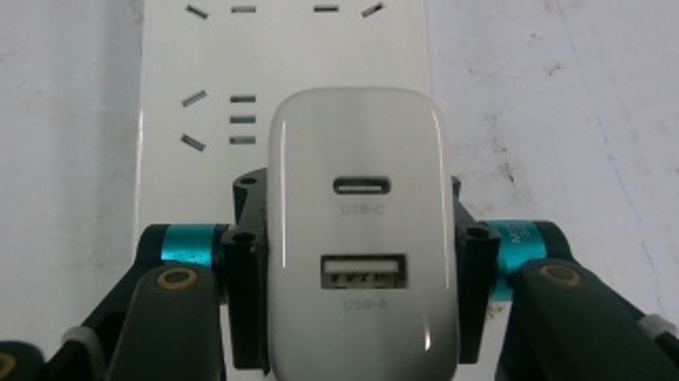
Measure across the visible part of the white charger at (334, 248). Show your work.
True span ≈ 3.4 cm
Edges: (269, 248), (453, 248)
Span in the image = 453 - 269 = 184 px
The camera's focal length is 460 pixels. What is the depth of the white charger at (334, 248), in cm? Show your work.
Depth = focal length · true span / span in the image = 460 · 3.4 / 184 = 8.5 cm
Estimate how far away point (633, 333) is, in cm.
6.2
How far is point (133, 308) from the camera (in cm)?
6.8
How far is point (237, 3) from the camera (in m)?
0.139
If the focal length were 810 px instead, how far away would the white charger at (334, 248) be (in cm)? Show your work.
Depth = focal length · true span / span in the image = 810 · 3.4 / 184 = 15.0 cm
